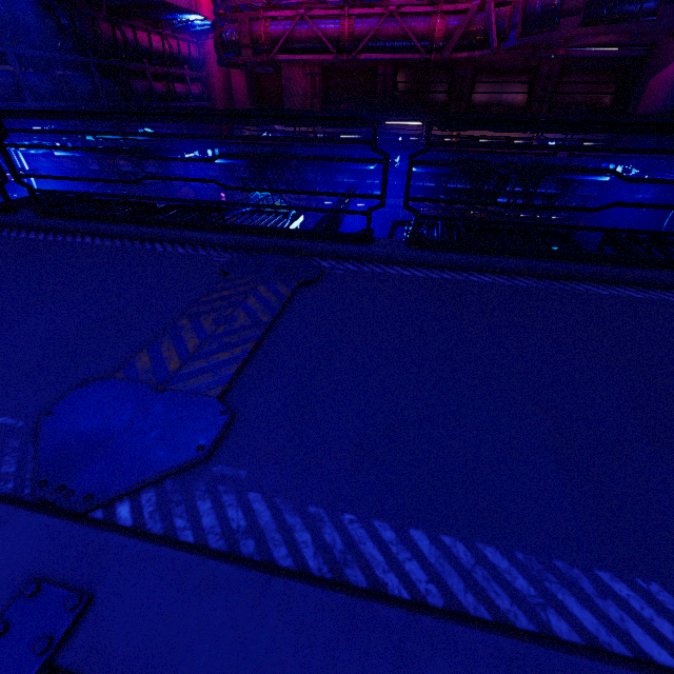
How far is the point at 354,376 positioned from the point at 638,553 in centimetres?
158

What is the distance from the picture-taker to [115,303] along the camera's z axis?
3.09 metres

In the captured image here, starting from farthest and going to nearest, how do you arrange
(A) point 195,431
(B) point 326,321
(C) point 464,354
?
(B) point 326,321, (C) point 464,354, (A) point 195,431

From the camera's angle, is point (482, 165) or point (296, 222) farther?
point (296, 222)

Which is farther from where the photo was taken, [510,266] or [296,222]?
[296,222]

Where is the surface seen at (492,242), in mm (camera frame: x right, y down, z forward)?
(2443, -1483, 5301)

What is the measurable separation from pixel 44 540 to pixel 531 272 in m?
4.28

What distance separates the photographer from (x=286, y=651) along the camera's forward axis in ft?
3.41

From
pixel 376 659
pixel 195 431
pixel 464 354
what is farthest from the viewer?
pixel 464 354

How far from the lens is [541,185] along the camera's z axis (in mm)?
14172

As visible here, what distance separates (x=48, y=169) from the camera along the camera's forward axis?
19062 millimetres

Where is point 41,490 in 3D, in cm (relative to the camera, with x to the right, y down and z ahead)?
(-138, 72, 158)

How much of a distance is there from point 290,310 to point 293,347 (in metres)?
0.56

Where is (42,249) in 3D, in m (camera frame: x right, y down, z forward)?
(-3.66, -1.09, 4.19)

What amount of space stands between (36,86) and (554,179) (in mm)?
26025

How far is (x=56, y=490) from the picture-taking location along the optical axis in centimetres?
158

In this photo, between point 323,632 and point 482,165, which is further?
point 482,165

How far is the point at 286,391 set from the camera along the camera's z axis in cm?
218

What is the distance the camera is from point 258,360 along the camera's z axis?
2.43 metres

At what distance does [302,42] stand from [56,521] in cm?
2602

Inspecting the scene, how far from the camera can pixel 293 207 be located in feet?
13.3

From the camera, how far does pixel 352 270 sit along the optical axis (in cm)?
376

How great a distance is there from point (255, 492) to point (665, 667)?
5.27ft
